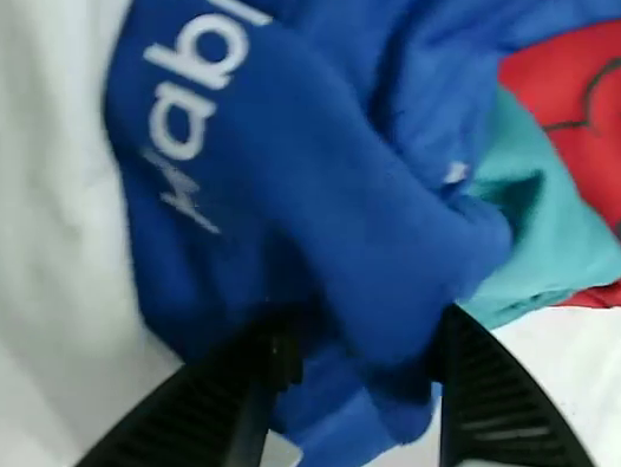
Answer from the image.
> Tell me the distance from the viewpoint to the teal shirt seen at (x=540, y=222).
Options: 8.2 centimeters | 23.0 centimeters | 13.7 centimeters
13.7 centimeters
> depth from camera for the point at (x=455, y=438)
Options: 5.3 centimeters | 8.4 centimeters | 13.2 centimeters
8.4 centimeters
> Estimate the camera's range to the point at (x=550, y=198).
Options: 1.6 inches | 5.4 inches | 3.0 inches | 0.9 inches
5.4 inches
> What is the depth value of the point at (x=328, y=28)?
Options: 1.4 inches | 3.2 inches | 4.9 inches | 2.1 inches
4.9 inches
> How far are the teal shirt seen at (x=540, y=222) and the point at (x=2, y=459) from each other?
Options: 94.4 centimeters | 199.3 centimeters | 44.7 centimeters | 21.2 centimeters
21.2 centimeters
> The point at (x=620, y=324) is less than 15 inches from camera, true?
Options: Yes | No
Yes
